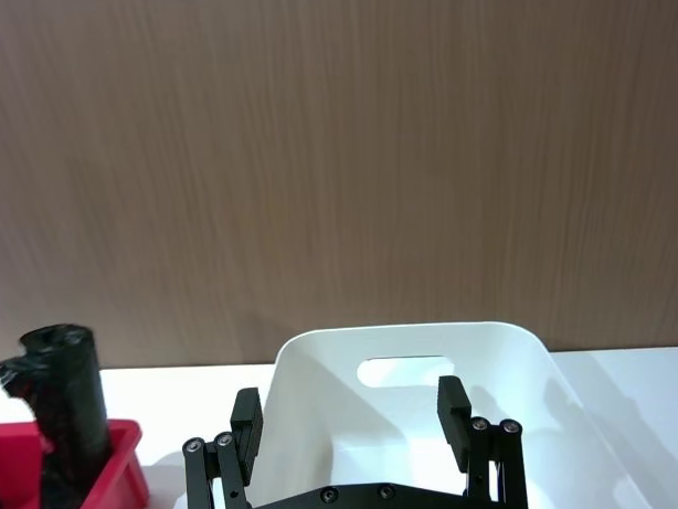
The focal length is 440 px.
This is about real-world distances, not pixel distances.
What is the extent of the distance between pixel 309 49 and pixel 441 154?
14.7cm

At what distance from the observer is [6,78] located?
1.291 feet

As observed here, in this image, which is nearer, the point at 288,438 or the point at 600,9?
the point at 288,438

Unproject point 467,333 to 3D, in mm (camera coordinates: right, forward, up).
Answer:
(101, 339, -62)

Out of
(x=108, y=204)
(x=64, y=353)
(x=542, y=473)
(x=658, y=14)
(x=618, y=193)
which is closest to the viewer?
(x=64, y=353)

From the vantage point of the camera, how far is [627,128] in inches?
14.89

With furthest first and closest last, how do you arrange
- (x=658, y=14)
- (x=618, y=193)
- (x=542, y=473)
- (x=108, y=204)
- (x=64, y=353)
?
(x=108, y=204), (x=618, y=193), (x=658, y=14), (x=542, y=473), (x=64, y=353)

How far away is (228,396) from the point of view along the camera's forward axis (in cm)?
46.4

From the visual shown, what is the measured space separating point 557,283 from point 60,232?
0.520 metres

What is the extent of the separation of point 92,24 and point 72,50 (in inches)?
1.19

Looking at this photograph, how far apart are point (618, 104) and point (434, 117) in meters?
0.156

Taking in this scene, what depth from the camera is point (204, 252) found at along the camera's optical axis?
453mm

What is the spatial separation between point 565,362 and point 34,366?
0.481 metres

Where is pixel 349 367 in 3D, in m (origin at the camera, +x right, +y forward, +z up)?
(0.009, 0.359, -0.093)

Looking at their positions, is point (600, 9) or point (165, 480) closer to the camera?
point (600, 9)

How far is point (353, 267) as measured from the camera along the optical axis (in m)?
0.451

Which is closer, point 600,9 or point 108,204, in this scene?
point 600,9

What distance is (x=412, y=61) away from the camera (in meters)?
0.367

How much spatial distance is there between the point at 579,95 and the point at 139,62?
15.05 inches

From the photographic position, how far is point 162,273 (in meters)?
0.467

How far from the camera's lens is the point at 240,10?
36.0 centimetres

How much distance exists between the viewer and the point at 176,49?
375 mm

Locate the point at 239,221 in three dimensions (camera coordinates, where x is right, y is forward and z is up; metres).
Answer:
(-0.100, 0.437, 0.033)
